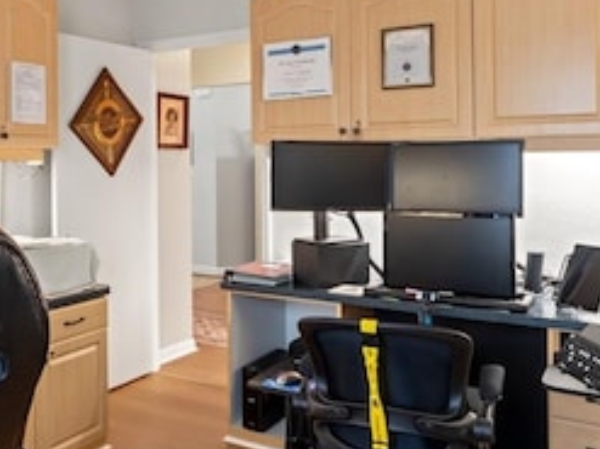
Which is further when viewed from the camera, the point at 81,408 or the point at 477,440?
the point at 81,408

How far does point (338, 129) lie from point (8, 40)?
5.31 ft

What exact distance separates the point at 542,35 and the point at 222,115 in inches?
193

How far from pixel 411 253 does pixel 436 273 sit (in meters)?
0.12

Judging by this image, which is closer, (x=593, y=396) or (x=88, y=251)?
(x=593, y=396)

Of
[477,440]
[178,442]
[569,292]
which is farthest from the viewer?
[178,442]

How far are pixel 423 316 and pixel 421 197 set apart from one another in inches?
19.3

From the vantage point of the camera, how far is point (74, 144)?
3.68 metres

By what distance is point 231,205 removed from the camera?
7611 mm

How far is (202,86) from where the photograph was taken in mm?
6661

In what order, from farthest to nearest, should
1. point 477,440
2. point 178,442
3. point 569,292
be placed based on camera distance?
point 178,442 > point 569,292 > point 477,440

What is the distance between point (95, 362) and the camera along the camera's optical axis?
316 centimetres

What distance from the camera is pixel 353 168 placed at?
125 inches

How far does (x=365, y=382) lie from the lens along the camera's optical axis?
2.19 metres

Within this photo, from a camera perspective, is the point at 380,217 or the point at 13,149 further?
the point at 380,217

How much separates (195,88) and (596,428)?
5167 millimetres

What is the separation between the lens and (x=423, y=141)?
10.2 feet

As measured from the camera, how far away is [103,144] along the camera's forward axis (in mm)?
3890

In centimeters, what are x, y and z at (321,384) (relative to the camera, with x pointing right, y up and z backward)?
(5, -50, -227)

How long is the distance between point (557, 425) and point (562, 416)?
0.04 m

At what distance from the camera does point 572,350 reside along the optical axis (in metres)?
2.57

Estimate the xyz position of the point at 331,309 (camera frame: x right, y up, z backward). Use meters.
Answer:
(0.12, -0.39, -3.37)

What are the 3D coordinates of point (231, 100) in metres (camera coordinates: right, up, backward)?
(-0.79, 1.38, -7.50)
